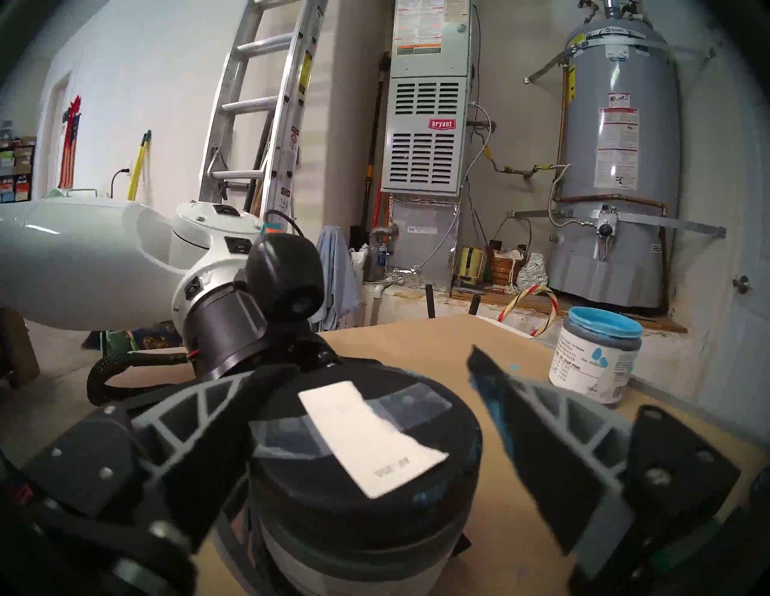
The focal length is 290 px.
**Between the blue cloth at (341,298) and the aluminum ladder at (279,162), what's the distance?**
About 57.8 cm.

